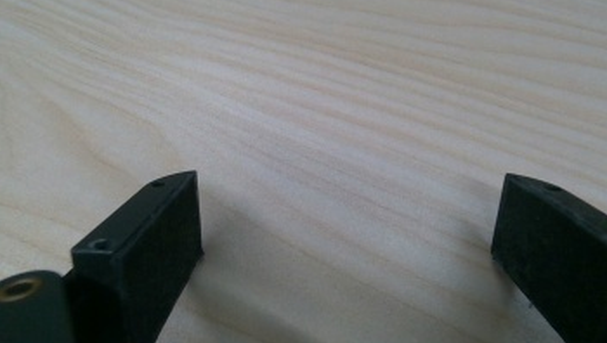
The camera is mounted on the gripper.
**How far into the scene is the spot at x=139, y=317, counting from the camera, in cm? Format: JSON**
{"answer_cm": 6.5}

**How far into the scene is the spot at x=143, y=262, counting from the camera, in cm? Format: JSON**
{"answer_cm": 6.5}

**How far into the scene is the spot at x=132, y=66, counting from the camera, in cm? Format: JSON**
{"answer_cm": 13.5}

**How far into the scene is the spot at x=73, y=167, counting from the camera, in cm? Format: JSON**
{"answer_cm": 11.6}

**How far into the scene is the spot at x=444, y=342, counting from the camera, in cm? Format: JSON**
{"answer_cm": 9.1}

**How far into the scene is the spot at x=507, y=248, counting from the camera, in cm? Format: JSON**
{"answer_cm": 8.6}

